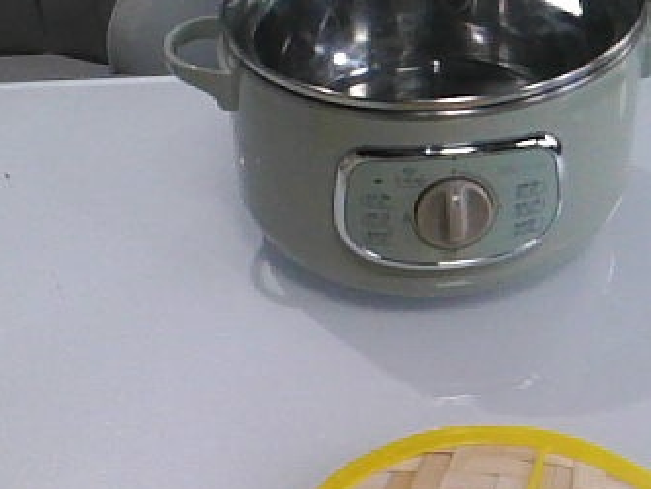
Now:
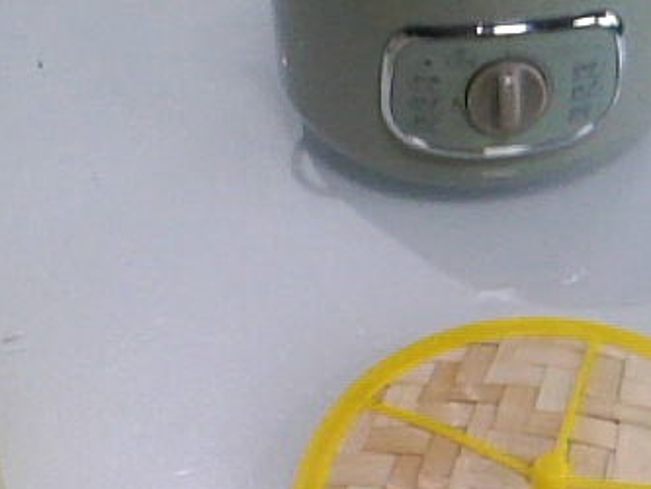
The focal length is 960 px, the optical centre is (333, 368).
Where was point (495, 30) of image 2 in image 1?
[442, 150]
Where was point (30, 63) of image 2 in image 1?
out of view
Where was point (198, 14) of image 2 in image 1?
[162, 127]
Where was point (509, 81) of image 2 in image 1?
[456, 198]
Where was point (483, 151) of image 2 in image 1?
[435, 263]
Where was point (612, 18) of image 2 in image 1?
[551, 140]
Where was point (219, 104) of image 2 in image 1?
[182, 214]
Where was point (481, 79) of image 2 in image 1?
[430, 196]
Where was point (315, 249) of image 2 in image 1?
[274, 357]
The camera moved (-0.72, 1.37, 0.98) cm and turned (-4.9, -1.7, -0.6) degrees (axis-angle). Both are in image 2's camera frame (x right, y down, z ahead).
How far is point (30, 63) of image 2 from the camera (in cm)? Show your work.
Match in image 1: out of view, so can't triangulate
Estimated depth ≈ 69.2 cm
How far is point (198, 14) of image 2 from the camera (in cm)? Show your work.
Match in image 1: (162, 127)
Lens distortion: small
With the camera's turn undone = (162, 127) rotated by (4.9, 1.7, 0.6) degrees = (190, 37)
Parallax in y = 37 - 14 = 23 px
Pixels from centre = 37 - 368 = -331 px
Depth = (focal length · move down - pixels from centre · move ahead) / parallax = (960 · 1.37 - (-331) · 0.98) / 23 = (1315.2 - (-324.38)) / 23 = 1639.58 / 23 = 71.3 cm
